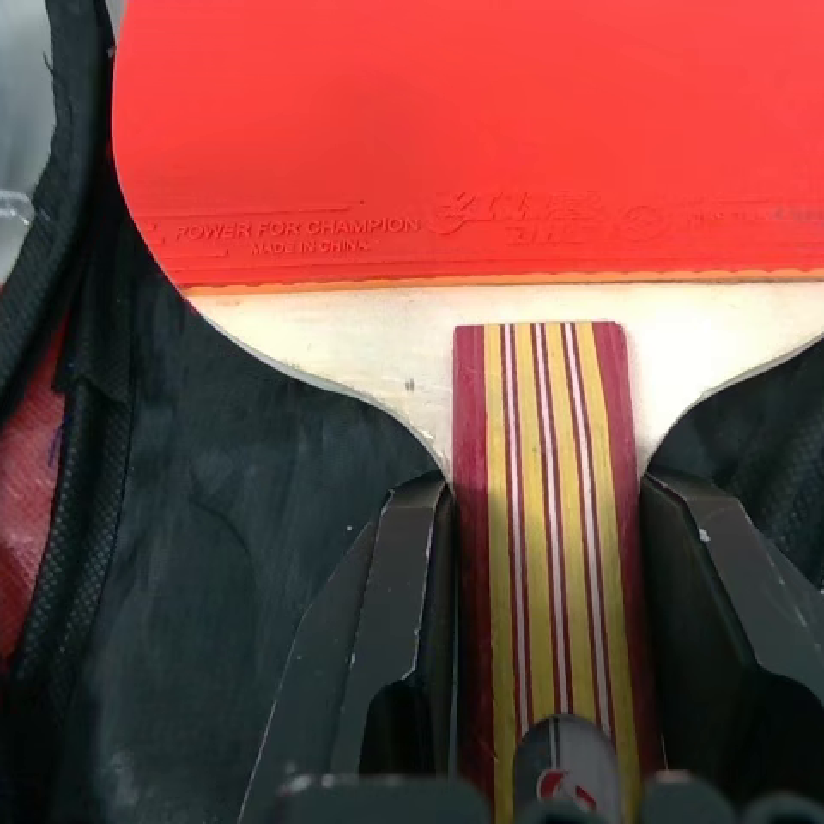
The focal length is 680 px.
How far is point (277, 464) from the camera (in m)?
0.121
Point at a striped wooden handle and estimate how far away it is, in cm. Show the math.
Location: (541, 517)
Edge pixels: (463, 576), (637, 563)
Size in the image = sqrt((637 - 463)^2 + (576 - 563)^2) = 174 px
Physical size ≈ 2.2 cm
Depth = focal length * physical size / size in the image = 680 * 2.2 / 174 = 8.6 cm
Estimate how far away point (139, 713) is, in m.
0.113
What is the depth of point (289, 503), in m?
0.119
